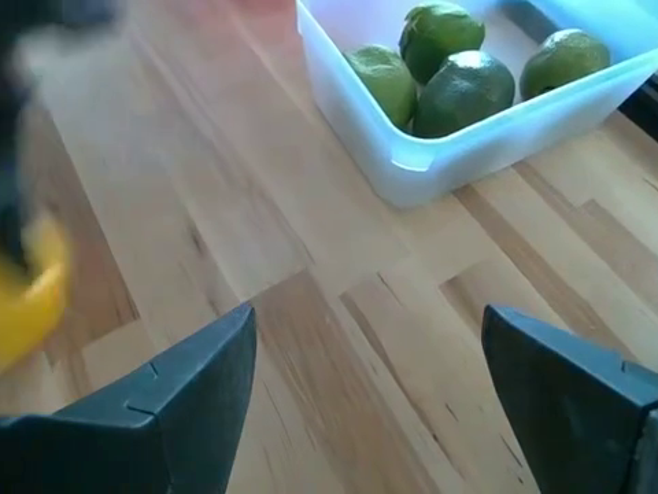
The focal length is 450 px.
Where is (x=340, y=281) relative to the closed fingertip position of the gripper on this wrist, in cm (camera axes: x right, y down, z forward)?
(-0.6, -0.1, 12.1)

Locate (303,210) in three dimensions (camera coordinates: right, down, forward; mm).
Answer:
(-14, -20, 249)

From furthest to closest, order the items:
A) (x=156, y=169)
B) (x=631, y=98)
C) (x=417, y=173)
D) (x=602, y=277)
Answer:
(x=631, y=98) → (x=156, y=169) → (x=602, y=277) → (x=417, y=173)

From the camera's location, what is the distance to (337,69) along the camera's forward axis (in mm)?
218

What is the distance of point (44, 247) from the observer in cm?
19.8

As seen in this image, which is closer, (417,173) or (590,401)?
(590,401)

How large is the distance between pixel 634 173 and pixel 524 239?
92 millimetres

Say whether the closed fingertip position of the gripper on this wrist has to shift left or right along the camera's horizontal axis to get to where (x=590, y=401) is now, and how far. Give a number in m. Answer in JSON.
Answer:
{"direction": "right", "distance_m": 0.029}

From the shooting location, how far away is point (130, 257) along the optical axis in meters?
0.232

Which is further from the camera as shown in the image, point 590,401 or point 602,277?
point 602,277

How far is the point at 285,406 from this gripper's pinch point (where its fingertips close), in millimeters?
110

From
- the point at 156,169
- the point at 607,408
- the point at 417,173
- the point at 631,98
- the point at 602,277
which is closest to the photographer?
the point at 607,408

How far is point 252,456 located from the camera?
0.191 meters

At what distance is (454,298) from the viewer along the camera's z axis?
0.227 meters

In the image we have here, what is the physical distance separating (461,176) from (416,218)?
0.033 metres

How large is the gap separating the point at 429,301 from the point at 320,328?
57 mm

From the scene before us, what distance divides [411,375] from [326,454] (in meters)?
0.052

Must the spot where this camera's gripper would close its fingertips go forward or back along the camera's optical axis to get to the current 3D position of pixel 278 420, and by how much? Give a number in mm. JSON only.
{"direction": "forward", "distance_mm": 89}

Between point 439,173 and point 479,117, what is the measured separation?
4.0cm

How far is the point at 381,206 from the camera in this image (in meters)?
0.252

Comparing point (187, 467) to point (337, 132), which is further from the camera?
point (337, 132)

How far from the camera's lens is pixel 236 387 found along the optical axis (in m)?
0.088

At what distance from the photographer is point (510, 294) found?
22.9cm

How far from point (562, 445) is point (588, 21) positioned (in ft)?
0.962

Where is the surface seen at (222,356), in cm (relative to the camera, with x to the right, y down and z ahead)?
(-1.9, 1.9, 7.9)

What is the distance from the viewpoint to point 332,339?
0.215m

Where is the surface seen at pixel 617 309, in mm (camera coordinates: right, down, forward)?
(149, 32, 227)
